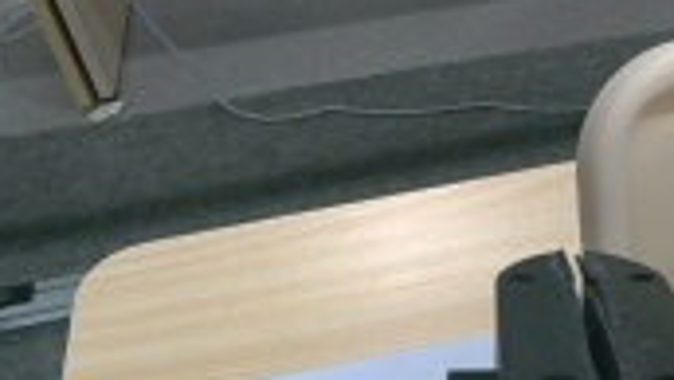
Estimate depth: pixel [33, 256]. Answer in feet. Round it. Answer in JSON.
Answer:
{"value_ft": 5}
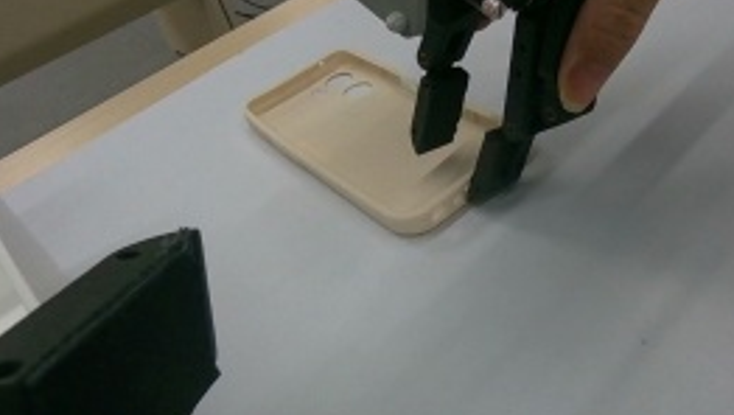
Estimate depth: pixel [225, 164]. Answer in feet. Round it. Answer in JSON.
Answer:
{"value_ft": 1}
